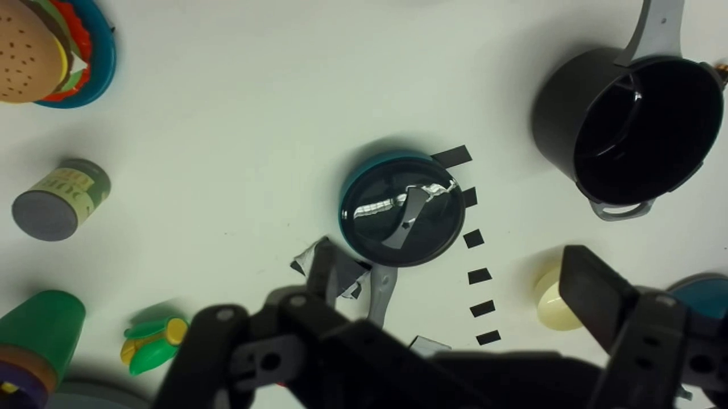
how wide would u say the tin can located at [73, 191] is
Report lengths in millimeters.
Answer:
45
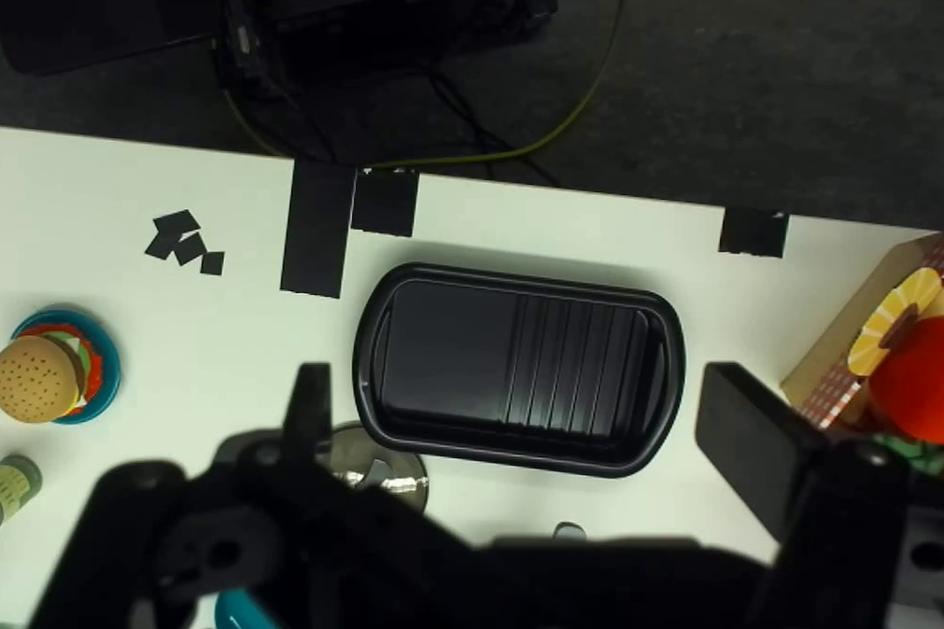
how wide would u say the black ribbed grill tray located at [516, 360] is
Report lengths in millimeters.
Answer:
150
